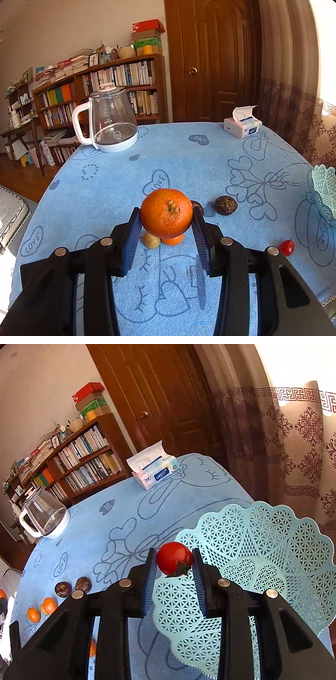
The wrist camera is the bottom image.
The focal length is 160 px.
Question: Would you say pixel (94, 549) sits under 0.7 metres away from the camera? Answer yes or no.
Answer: Yes.

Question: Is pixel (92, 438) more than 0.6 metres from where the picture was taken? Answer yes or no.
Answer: Yes.

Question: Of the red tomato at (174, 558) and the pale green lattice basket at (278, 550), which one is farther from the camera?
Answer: pale green lattice basket

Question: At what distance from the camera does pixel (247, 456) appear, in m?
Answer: 0.820

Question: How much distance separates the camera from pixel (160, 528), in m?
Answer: 0.316

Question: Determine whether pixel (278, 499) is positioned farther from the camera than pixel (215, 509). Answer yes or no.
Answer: Yes.

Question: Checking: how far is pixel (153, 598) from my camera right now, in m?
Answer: 0.149

